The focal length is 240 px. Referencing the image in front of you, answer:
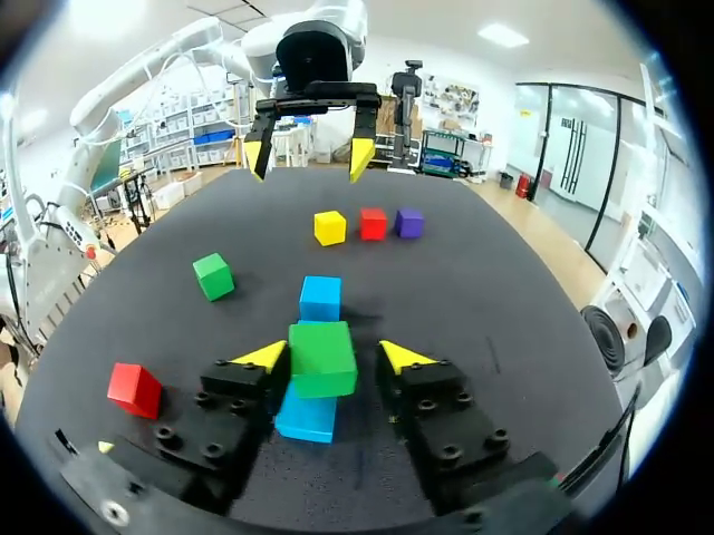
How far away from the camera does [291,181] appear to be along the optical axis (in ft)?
1.612

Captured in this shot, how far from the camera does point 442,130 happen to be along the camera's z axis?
344.8cm

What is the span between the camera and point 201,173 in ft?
9.409

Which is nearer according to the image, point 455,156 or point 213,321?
point 213,321

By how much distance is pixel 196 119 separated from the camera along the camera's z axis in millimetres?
3415

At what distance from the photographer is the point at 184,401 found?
4.54 inches

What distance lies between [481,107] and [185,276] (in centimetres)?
492.4

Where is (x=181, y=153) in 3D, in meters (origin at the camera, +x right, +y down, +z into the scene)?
(-3.370, -2.240, 3.706)

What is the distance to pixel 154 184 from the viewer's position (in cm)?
312.3

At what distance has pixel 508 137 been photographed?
3339 millimetres

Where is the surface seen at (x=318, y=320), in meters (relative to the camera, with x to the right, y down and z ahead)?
(-0.019, 0.047, 0.178)

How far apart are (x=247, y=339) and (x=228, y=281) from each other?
0.066 metres

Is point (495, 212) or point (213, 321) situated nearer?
point (213, 321)

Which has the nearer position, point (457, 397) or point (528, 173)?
point (457, 397)

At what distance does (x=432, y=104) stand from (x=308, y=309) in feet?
14.784

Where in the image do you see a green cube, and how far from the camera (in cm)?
(321, 357), 9.9 cm

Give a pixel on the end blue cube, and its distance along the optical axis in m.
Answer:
(307,418), 0.099 m

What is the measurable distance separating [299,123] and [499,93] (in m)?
3.790

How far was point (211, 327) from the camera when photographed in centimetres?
17.5
